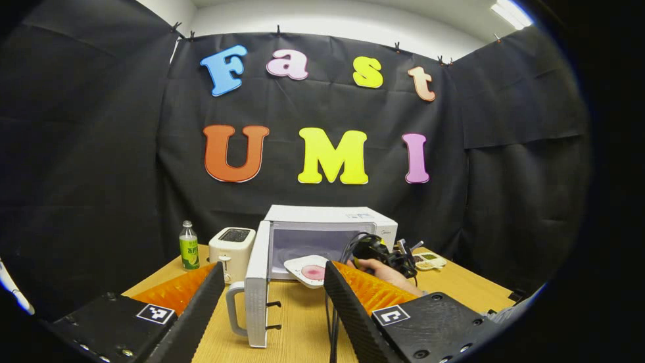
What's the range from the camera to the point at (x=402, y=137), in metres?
The camera is 1.003 metres from the point at (x=402, y=137).
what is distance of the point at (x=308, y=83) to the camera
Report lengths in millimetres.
Its depth is about 954 millimetres.
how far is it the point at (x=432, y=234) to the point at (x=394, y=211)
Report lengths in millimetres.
313 millimetres
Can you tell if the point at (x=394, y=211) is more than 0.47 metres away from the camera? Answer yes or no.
yes
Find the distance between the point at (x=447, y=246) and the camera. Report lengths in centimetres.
105.7 centimetres, roughly.
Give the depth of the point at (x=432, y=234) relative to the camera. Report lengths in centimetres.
That's 103.3 centimetres.
